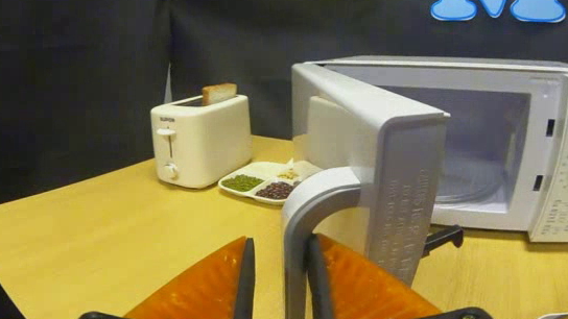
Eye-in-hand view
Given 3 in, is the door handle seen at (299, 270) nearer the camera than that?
no
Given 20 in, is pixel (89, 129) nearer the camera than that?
no
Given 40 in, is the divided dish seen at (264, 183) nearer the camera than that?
yes
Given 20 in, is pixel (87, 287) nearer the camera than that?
yes
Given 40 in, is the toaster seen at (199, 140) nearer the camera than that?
yes
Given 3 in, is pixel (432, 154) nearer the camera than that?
no
